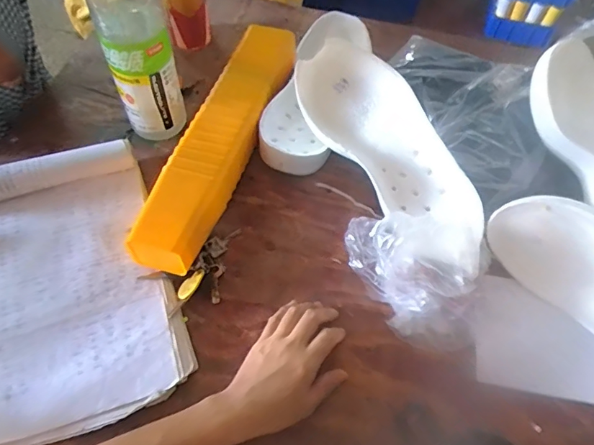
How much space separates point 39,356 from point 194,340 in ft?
0.497

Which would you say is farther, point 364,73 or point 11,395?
point 364,73

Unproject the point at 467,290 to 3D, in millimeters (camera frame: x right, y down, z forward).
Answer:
(176, 70, 478)

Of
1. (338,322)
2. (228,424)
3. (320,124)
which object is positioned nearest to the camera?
(228,424)

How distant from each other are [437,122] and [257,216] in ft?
0.875

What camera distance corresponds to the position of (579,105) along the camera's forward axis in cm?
58.1

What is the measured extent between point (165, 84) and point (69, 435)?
386mm

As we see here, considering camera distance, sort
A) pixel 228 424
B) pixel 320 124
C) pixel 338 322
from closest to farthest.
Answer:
pixel 228 424 < pixel 338 322 < pixel 320 124

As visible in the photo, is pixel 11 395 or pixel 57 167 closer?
pixel 11 395

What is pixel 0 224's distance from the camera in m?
0.533

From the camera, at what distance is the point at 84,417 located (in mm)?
442

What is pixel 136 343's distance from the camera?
18.83 inches

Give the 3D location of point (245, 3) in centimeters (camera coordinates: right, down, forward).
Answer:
(-8.9, -38.5, 80.4)

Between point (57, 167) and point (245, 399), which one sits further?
point (57, 167)

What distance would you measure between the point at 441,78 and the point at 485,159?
17.2cm

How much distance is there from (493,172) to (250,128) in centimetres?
29.7

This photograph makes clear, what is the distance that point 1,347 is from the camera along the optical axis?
467mm

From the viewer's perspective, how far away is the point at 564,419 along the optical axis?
18.52 inches

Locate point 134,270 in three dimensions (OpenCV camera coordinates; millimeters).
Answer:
(-179, 53, 513)

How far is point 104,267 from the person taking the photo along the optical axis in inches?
20.19

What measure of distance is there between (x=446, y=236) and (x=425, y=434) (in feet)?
0.657

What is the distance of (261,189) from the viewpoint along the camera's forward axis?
1.961 feet

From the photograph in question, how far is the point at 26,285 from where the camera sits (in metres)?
0.496
